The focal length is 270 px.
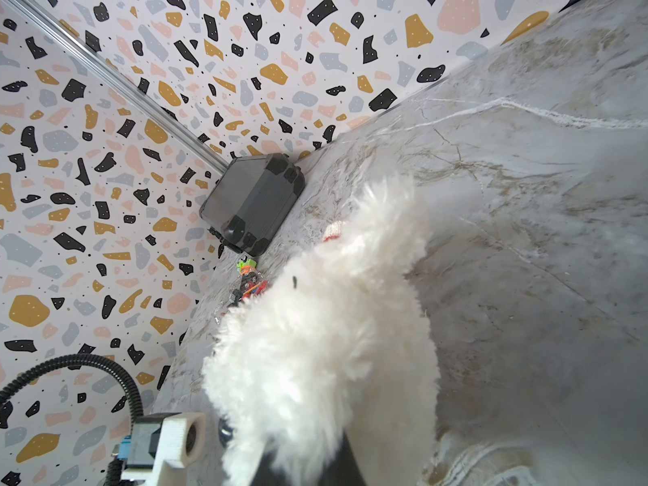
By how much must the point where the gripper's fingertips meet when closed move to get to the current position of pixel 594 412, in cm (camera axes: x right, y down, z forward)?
(18.3, 5.4, 9.8)

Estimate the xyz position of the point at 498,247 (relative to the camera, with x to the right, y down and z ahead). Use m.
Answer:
(0.172, 0.004, 0.284)

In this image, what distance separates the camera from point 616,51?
0.307 metres

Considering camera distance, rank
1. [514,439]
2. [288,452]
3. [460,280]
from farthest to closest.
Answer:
[460,280] > [514,439] > [288,452]

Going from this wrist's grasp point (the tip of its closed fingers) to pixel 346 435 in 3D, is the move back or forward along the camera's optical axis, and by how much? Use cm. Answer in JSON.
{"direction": "back", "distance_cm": 2.4}

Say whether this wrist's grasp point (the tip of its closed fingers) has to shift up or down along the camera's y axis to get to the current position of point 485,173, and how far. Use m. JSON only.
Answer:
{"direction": "up", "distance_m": 0.127}

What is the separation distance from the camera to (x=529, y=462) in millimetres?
199

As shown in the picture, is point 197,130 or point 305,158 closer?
point 305,158

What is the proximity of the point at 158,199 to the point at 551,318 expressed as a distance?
0.847 metres

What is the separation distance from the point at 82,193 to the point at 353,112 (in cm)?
67.6

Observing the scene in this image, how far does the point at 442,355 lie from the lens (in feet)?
0.879

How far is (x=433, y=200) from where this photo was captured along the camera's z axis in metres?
0.368

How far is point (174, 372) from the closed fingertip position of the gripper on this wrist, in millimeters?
667

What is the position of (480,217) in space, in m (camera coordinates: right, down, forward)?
(0.171, -0.027, 0.314)

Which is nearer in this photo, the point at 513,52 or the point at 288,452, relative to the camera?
the point at 288,452

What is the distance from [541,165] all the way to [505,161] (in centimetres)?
3.7

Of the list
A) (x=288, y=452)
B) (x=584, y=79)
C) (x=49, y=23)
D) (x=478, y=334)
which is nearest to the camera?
(x=288, y=452)

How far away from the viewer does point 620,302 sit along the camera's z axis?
0.210 metres

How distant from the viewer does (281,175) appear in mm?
587

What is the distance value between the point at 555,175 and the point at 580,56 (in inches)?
6.34

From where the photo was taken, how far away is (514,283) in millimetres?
259

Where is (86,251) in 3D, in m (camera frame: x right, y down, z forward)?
(-0.571, 0.019, 0.619)

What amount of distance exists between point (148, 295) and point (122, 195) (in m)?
0.258

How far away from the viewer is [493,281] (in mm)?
272

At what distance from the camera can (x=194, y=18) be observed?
0.542 meters

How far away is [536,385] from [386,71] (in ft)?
1.727

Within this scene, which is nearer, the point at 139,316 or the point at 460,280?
the point at 460,280
